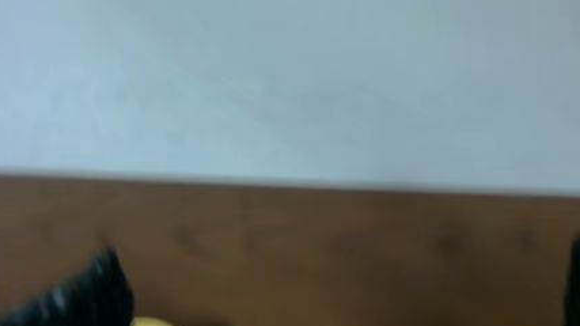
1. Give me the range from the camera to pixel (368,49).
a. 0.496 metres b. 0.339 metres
a
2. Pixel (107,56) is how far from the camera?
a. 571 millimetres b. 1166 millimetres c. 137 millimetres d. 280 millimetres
a
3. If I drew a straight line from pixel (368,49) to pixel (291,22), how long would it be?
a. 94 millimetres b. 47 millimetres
a
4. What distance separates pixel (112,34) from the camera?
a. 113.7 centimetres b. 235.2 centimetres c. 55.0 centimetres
c
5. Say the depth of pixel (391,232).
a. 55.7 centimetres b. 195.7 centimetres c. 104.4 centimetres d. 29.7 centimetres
a
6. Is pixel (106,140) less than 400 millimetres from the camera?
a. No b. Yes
a
